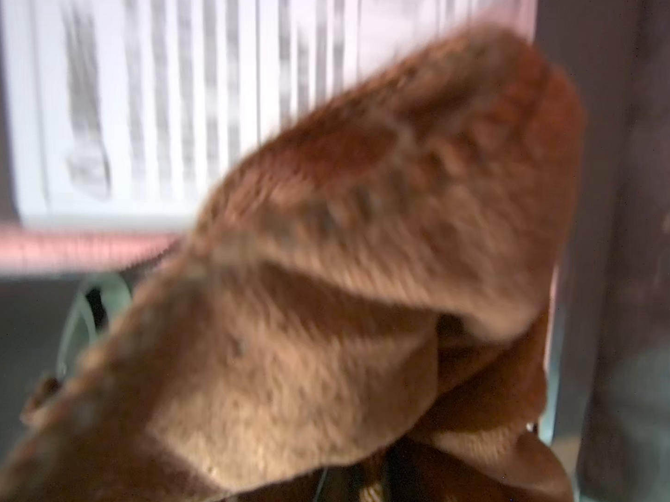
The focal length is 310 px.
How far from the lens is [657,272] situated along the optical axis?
92mm

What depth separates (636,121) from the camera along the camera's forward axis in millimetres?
95

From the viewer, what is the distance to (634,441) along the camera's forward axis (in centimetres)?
9.9

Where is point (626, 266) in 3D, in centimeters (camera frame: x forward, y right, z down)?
(10.0, 10.2, 0.5)

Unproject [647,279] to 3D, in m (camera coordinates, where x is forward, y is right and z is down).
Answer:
(0.095, 0.104, 0.009)

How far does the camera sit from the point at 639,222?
0.096 metres

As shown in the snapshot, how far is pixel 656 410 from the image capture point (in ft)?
0.305

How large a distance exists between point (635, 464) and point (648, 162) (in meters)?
0.096

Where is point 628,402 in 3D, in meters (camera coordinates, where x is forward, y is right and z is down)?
(0.101, 0.104, 0.050)

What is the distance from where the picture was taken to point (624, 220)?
0.100 metres

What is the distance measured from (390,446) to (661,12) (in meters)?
0.146

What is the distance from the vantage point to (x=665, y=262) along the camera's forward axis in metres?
0.090

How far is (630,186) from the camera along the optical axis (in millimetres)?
98

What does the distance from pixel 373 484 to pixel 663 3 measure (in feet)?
0.507

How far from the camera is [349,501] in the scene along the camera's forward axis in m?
0.062

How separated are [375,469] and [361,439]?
0.033 feet
